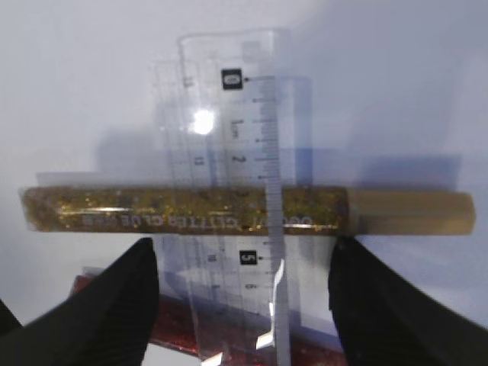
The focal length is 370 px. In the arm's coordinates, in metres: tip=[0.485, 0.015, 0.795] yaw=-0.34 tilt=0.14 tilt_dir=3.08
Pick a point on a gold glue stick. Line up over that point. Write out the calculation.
Gold glue stick: pixel (317, 210)
Spot straight below the gripper: (241, 247)
Offset right in the image ~ 0.022 m
Offset up in the image ~ 0.021 m
Image right, in the arm's axes = (cos(yaw), sin(yaw)) = (cos(-0.34), sin(-0.34)) = (0.943, -0.333)
Image up, in the arm's axes = (-sin(yaw), cos(yaw)) = (0.333, 0.943)
Move = offset right * image right + offset up * image up = 0.022 * (0.943, -0.333) + 0.021 * (0.333, 0.943) = (0.028, 0.012) m
Target = tip + move = (0.485, 0.015) + (0.028, 0.012) = (0.513, 0.027) m
Length of the move = sqrt(0.028**2 + 0.012**2) = 0.030 m
Lined up before the move (within 0.02 m)? 0.030 >= 0.02, so no
